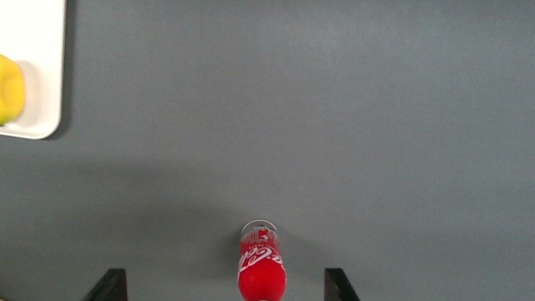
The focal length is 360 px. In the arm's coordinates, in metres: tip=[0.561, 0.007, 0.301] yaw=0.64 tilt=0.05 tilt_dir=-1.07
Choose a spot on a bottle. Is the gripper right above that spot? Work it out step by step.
Bottle: pixel (261, 271)
Where the gripper would land: (238, 152)
Gap right in the picture ≈ 0.022 m
Gap up in the picture ≈ -0.098 m
Picture right, in the arm's axes = (cos(yaw), sin(yaw)) = (cos(0.64), sin(0.64)) = (0.802, 0.597)
Picture up, in the arm's axes = (-sin(yaw), cos(yaw)) = (-0.597, 0.802)
Move = gap right × picture right + gap up × picture up = 0.022 × (0.802, 0.597) + (-0.098) × (-0.597, 0.802) = (0.076, -0.065) m
Target = tip + move = (0.561, 0.007) + (0.076, -0.065) = (0.637, -0.058) m
Distance to move = √(0.076² + (-0.065)²) = 0.100 m
Lined up (within 0.02 m)? 0.100 ≥ 0.02, so no
